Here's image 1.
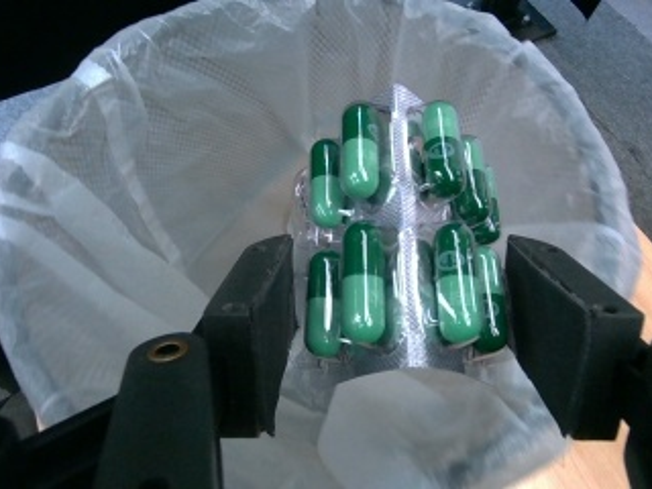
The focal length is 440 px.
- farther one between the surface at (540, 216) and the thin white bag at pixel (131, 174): The thin white bag at pixel (131, 174)
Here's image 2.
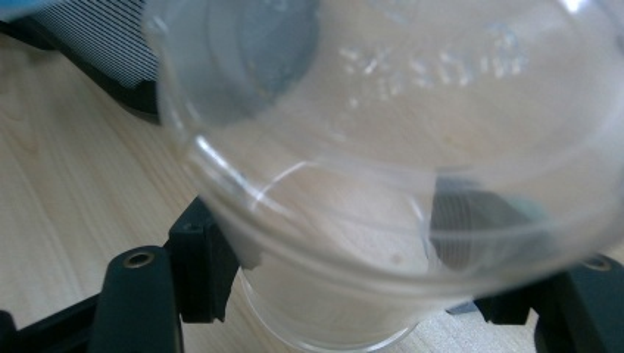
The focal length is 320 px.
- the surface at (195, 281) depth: 7 centimeters
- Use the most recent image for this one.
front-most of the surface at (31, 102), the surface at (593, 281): The surface at (593, 281)
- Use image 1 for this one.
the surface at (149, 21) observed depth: 21 centimeters
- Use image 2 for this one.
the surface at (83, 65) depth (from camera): 24 centimeters
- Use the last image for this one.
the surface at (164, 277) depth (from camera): 6 centimeters
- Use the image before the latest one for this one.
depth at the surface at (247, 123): 28 centimeters
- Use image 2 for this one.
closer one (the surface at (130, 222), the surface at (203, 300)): The surface at (203, 300)
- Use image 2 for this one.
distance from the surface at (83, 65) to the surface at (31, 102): 7 centimeters
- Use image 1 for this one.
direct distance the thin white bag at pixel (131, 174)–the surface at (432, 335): 20 centimeters
